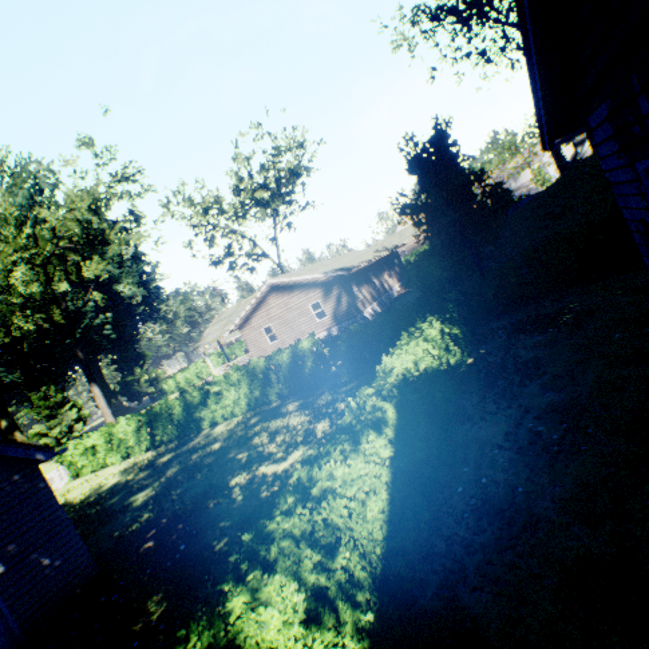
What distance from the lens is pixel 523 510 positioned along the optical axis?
5.90 metres

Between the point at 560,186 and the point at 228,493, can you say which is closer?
the point at 228,493

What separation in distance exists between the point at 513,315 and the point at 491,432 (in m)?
8.64

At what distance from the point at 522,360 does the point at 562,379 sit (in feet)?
6.71

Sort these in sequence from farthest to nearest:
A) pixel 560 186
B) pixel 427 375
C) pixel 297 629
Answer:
pixel 560 186 → pixel 427 375 → pixel 297 629

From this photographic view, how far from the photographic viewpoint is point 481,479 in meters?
7.06

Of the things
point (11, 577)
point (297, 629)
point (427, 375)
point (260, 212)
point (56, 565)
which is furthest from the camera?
point (260, 212)

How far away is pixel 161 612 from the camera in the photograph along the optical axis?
7767 millimetres

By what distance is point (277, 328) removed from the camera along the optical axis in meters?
35.5

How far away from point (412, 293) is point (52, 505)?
31509 mm

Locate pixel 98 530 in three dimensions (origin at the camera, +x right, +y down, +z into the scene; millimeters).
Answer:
(-7981, 7276, 15031)

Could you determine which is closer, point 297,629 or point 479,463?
point 297,629

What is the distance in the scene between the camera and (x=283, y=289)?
113ft

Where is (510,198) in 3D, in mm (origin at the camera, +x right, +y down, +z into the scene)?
(8094, -5470, 18724)

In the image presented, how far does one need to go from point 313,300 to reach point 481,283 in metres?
18.5

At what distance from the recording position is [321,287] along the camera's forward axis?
32996mm

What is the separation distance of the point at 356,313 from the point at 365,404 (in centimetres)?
2525

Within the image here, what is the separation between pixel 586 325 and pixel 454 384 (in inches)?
150

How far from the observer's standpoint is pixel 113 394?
7200cm

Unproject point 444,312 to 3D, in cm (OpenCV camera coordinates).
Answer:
(373, -37, 1332)

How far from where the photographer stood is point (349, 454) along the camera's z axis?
18.7 feet

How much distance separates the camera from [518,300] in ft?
55.3

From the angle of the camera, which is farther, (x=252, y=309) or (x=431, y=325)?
(x=252, y=309)
